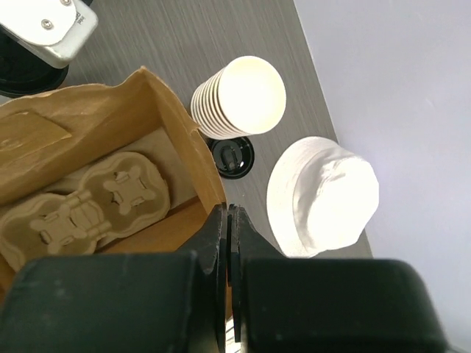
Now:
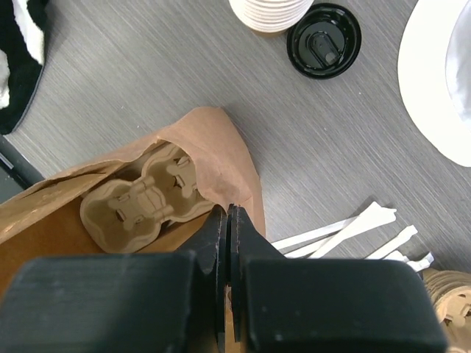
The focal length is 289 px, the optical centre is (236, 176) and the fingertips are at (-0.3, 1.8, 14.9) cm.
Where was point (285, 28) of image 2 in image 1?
[215, 138]
